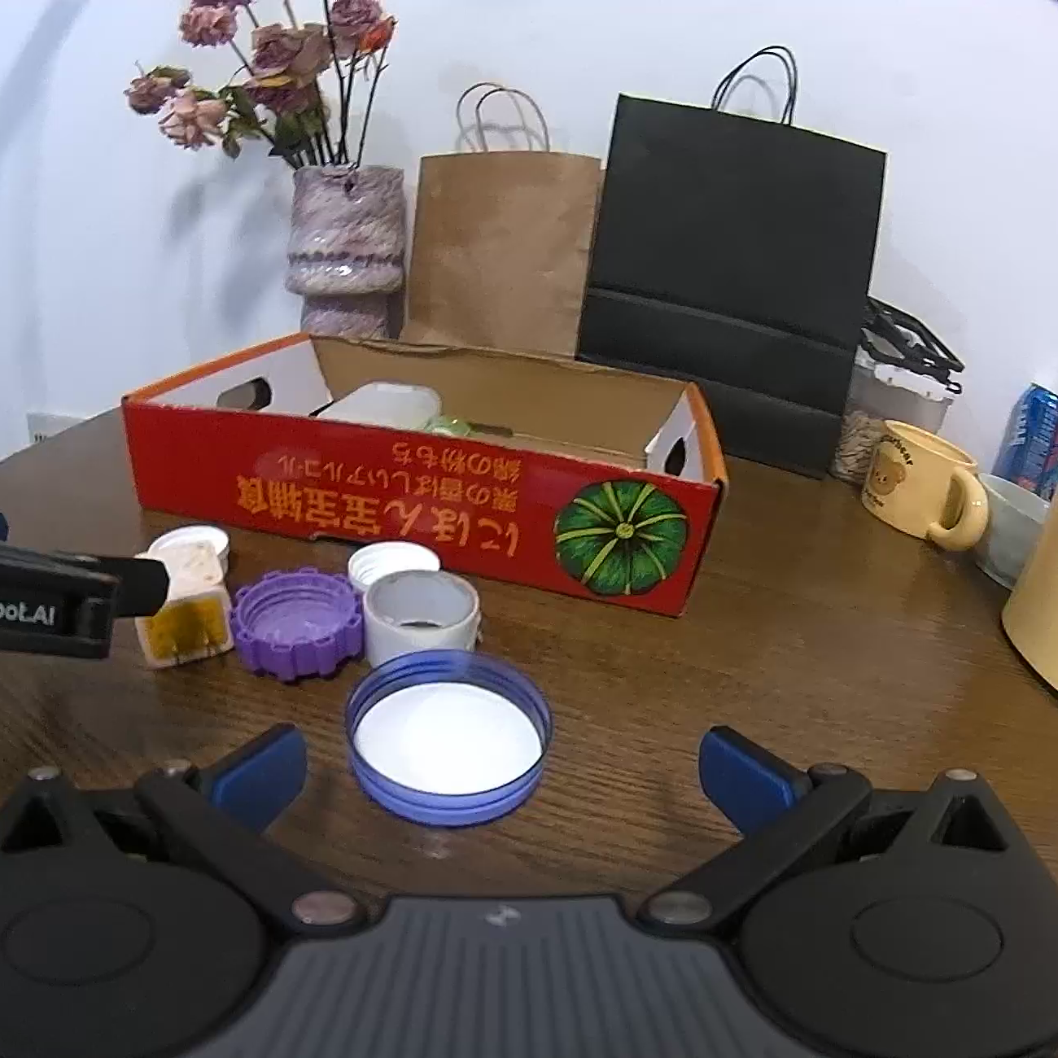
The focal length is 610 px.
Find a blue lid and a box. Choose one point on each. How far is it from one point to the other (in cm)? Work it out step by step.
Blue lid: pixel (432, 666), depth ≈ 22.1 cm
Box: pixel (586, 479), depth ≈ 25.8 cm
Offset in the image plane ≈ 9.8 cm
Depth offset = 25.8 - 22.1 = 3.7 cm
Total distance = sqrt(offset in the image plane^2 + depth offset^2) = sqrt(9.8^2 + 3.7^2) = 10.5 cm
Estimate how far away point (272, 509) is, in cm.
30.6
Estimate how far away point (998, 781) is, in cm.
20.0
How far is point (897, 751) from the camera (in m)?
0.22
